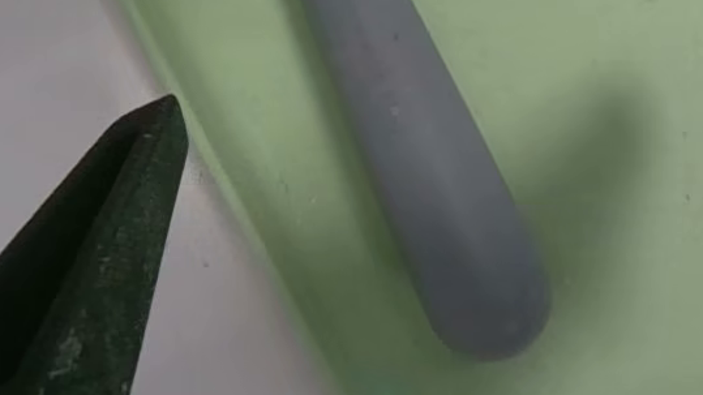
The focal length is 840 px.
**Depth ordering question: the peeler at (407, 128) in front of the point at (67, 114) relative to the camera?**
yes

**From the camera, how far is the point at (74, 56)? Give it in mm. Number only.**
181

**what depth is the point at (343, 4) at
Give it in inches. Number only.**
6.1

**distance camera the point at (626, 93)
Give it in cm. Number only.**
16.4

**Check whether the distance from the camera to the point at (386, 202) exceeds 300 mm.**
no

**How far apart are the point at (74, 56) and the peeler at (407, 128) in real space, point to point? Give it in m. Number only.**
0.076

